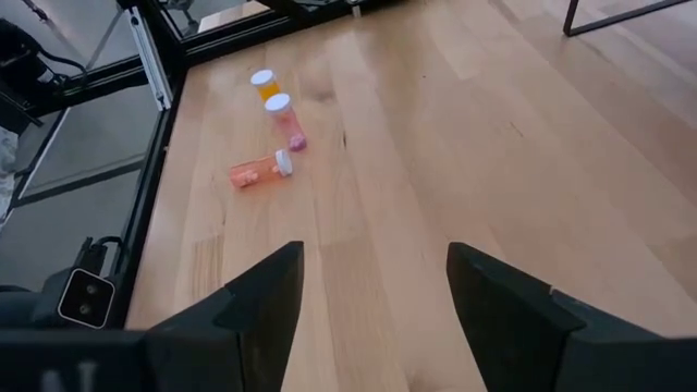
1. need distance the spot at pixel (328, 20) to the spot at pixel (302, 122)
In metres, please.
0.242m
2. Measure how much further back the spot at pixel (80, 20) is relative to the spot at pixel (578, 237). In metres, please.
3.053m
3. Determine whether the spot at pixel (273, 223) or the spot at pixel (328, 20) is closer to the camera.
The spot at pixel (273, 223)
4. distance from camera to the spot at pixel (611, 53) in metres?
0.369m
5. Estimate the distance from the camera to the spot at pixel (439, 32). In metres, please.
0.472m
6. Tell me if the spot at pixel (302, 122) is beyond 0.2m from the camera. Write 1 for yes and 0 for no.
1
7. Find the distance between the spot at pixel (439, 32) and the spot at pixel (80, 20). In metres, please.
4.145m
